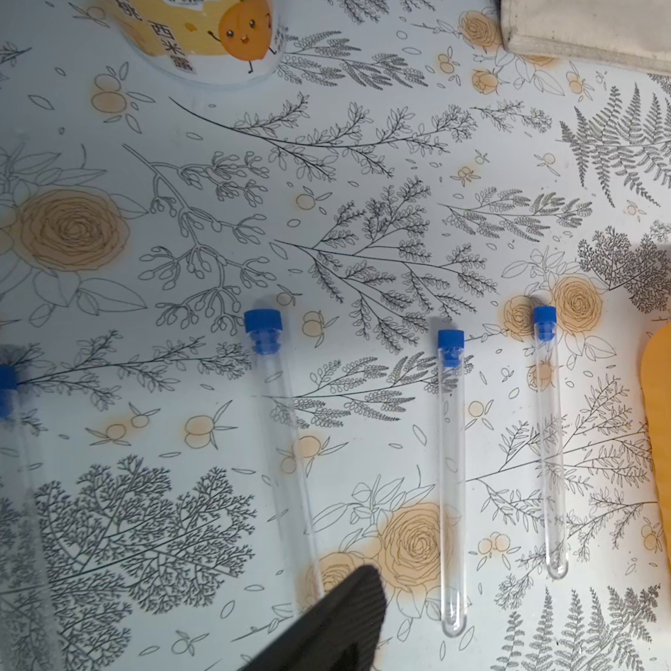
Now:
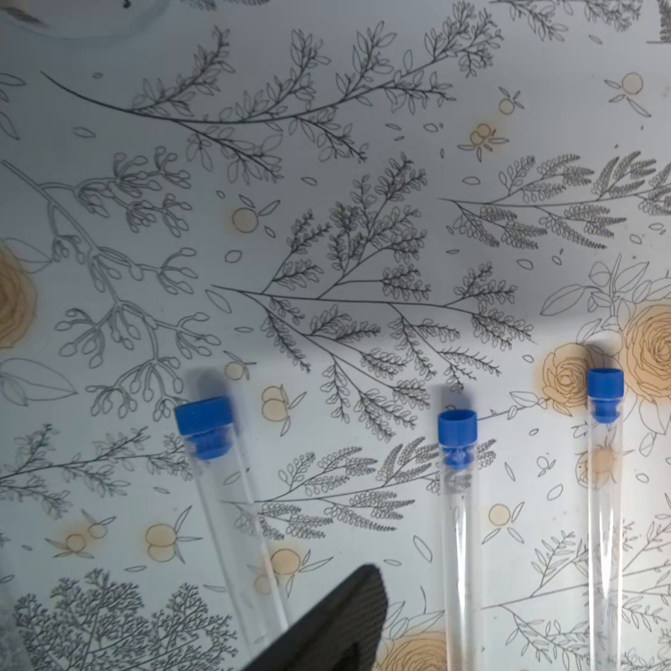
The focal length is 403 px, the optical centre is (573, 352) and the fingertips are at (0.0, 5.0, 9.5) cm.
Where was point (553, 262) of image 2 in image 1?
[508, 247]
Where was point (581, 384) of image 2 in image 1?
[528, 320]
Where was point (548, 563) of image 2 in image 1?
[511, 445]
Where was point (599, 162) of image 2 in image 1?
[533, 195]
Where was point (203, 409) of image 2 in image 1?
[266, 314]
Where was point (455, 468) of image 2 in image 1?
[449, 371]
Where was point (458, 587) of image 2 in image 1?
[446, 464]
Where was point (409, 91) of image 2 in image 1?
[421, 144]
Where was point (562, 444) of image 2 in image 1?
[518, 360]
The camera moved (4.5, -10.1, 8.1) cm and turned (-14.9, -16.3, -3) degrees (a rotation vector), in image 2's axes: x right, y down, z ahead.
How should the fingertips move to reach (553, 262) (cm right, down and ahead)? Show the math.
In image 1: (508, 247)
Lens distortion: small
Corrected for the turn = (508, 247) rotated by (14.9, 16.3, 3) degrees = (633, 123)
Disparity in y = 123 − 262 = -139 px
Pixels from centre = 123 − 352 = -229 px
Depth = (focal length × move down − pixels from centre × move ahead) / disparity = (403 × (-10.1) − (-229) × 8.1) / (-139) = (-4070.3 − (-1854.9)) / (-139) = -2215.4 / (-139) = 15.9 cm
Right of the camera ≈ -0.8 cm
Down from the camera ≈ -3.3 cm
Offset = (right, down, depth) − fingertips = (-0.8, -3.3, 15.9) − (0.0, 5.0, 9.5) = (-0.8, -8.3, 6.4) cm
Between the fingers? no
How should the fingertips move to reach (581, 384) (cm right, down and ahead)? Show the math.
In image 1: (528, 320)
Lens distortion: small
Corrected for the turn = (528, 320) rotated by (14.9, 16.3, 3) degrees = (650, 209)
Disparity in y = 209 − 384 = -175 px
Pixels from centre = 209 − 352 = -143 px
Depth = (focal length × move down − pixels from centre × move ahead) / disparity = (403 × (-10.1) − (-143) × 8.1) / (-175) = (-4070.3 − (-1158.3)) / (-175) = -2912 / (-175) = 16.6 cm
Right of the camera = (x − centre x) × depth / focal length = (581 − 573) × 16.6 / 403 = 0.3 cm
Down from the camera = (y − centre y) × depth / focal length = (384 − 352) × 16.6 / 403 = 1.3 cm
Offset = (right, down, depth) − fingertips = (0.3, 1.3, 16.6) − (0.0, 5.0, 9.5) = (0.3, -3.7, 7.1) cm
Between the fingers? no
